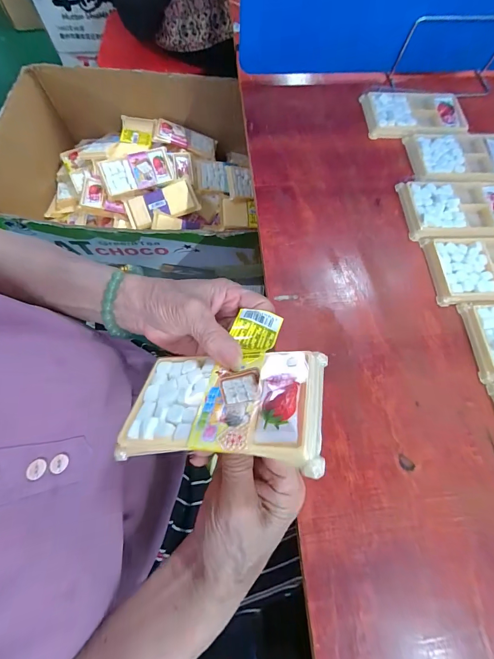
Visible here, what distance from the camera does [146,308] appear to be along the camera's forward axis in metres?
0.25

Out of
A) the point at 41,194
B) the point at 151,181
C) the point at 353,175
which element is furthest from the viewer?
the point at 41,194

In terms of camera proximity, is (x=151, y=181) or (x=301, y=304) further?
(x=151, y=181)

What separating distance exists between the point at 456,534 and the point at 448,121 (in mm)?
475

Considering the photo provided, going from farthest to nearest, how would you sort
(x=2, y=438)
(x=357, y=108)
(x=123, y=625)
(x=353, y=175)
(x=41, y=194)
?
(x=41, y=194)
(x=357, y=108)
(x=353, y=175)
(x=123, y=625)
(x=2, y=438)

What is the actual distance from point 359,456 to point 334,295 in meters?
0.15

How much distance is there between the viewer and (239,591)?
0.21m

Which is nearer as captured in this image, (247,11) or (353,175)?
(353,175)

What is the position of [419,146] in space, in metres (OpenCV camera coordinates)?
(0.223, -0.238, 0.372)

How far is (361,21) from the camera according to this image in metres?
0.42

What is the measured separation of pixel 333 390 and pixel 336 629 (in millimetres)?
165

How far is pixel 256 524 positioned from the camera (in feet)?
0.69

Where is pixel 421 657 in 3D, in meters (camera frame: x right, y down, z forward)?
(0.123, 0.225, 0.246)

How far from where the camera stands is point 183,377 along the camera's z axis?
0.780ft

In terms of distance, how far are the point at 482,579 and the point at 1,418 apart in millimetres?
363

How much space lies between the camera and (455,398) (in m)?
0.30

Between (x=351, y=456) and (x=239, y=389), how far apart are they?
13.6cm

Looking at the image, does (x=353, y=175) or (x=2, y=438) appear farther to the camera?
(x=353, y=175)

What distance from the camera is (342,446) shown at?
0.929ft

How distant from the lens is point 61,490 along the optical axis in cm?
23.6

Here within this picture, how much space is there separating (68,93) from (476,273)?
2.650 feet

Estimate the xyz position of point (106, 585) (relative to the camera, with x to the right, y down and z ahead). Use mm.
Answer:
(-97, 174, 241)

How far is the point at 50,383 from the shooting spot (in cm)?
23.6
